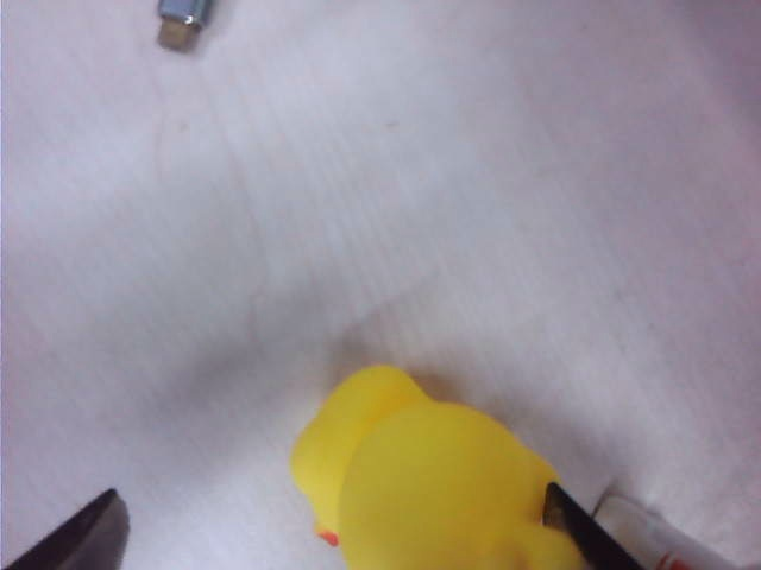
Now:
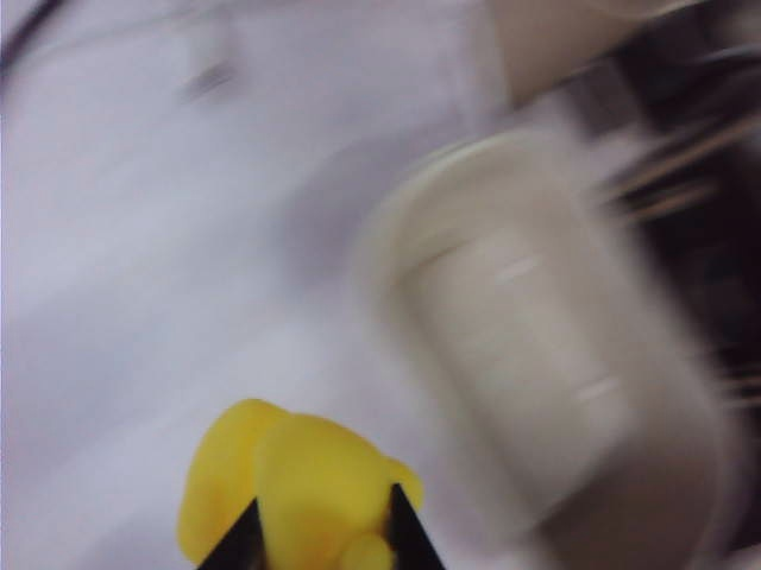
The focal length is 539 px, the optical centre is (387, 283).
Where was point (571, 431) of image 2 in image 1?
out of view
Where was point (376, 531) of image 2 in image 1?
moved
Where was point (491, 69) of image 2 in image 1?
out of view
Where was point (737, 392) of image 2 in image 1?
out of view
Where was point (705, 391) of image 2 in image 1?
out of view
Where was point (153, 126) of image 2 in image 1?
out of view
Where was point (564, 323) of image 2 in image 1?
out of view
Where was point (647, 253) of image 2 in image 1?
out of view
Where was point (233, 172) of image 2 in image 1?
out of view
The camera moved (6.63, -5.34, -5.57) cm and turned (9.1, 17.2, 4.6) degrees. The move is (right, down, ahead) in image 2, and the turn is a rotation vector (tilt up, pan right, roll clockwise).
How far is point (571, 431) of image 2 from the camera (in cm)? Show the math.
Match in image 1: out of view, so can't triangulate
Depth ≈ 25.6 cm
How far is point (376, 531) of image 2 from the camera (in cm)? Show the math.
Match in image 1: it moved, so can't triangulate
Depth ≈ 8.8 cm
